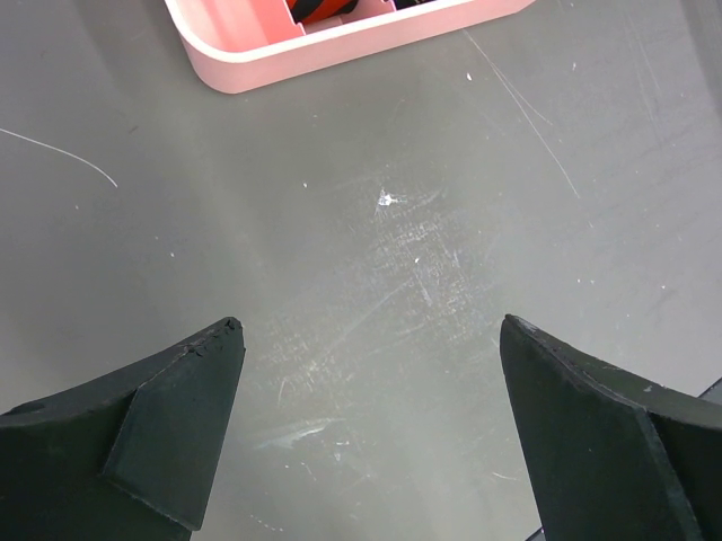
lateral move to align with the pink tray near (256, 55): 6 centimeters to the left
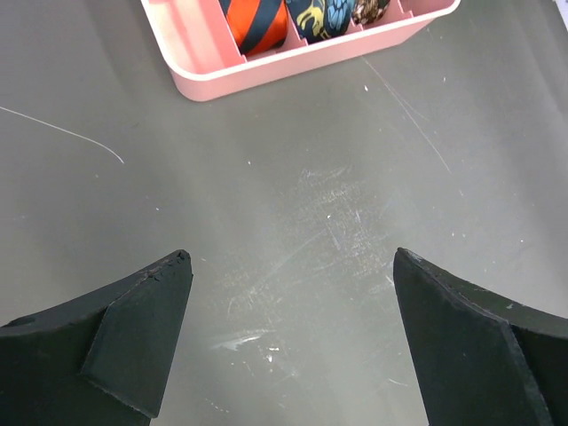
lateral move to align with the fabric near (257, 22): 3 centimeters to the left
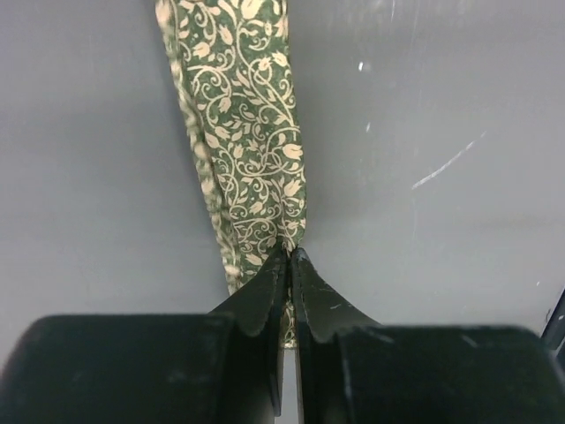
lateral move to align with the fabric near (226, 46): 2 centimeters to the left
